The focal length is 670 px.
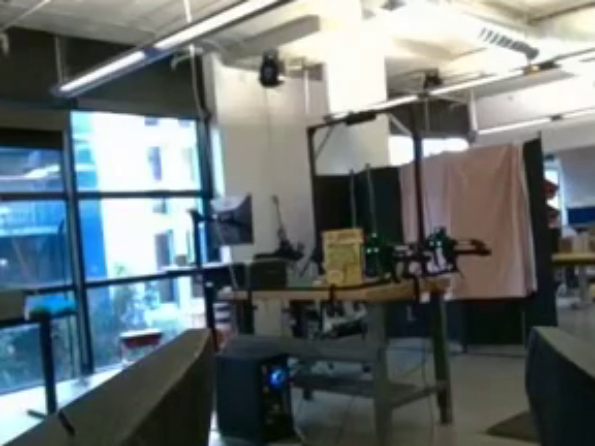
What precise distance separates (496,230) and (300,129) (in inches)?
77.93

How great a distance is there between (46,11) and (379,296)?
9.379ft

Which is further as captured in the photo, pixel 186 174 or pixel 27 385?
pixel 186 174

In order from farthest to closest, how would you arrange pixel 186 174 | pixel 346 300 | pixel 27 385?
pixel 186 174, pixel 27 385, pixel 346 300

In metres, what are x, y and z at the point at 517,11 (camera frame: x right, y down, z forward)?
(1.552, -1.488, 4.731)

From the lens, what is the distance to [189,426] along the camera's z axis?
3.50 inches

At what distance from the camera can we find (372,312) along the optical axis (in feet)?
10.987

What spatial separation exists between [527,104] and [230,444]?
3198mm

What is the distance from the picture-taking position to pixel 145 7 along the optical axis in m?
4.441

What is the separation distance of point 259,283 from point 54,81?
2160 mm

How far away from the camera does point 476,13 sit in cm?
445.9

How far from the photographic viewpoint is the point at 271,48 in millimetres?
5109

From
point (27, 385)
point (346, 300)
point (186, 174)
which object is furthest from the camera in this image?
point (186, 174)

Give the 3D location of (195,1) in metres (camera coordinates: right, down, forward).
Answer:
(-0.643, -1.403, 4.350)

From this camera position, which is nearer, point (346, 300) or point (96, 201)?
point (346, 300)

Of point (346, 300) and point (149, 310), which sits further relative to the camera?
point (149, 310)

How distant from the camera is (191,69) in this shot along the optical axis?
5.252m

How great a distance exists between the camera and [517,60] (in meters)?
4.939

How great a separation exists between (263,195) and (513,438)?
106.73 inches

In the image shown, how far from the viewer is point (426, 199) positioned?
394.6cm

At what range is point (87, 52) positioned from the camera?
4911mm

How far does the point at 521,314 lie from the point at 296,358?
1.819 meters

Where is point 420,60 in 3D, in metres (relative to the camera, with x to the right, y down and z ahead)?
(0.929, -1.217, 5.091)
